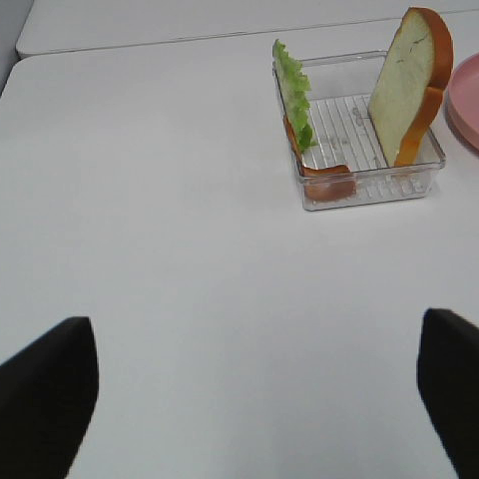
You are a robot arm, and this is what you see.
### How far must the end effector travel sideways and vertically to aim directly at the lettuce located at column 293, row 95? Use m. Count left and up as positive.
-0.044, +0.014

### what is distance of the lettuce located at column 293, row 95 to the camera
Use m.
0.479

